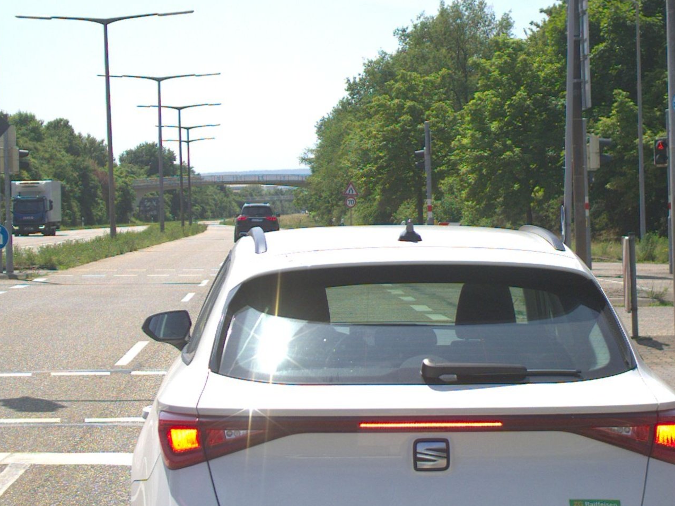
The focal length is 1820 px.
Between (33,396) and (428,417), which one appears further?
(33,396)

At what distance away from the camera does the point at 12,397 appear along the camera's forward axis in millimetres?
14482

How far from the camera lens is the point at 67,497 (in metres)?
9.52

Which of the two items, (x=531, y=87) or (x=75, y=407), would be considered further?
(x=531, y=87)

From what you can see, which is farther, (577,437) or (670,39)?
(670,39)

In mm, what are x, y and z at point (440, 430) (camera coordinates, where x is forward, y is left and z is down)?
(4771, -271, 463)

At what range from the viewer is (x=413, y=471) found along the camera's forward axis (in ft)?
15.8

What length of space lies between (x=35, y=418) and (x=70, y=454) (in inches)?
78.0

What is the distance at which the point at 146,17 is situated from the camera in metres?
69.9

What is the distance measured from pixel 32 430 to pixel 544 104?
5260 centimetres

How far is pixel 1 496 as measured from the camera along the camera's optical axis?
9.50 metres

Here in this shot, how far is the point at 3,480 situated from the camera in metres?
10.1

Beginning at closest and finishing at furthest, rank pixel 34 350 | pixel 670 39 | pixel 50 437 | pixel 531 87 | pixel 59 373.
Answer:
pixel 50 437, pixel 59 373, pixel 34 350, pixel 670 39, pixel 531 87

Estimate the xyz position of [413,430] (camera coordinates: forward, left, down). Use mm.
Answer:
(4778, -200, 464)

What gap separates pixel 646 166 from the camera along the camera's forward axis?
59284 mm

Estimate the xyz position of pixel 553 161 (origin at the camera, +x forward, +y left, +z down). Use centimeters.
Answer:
(6387, -759, -319)

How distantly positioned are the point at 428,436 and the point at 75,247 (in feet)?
153

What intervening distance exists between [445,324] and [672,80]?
55937mm

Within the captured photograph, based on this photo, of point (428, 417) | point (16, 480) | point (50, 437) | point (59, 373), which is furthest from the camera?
point (59, 373)

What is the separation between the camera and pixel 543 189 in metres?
64.3

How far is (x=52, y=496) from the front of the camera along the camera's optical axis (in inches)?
376

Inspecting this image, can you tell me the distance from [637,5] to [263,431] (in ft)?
189

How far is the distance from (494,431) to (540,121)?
201 feet
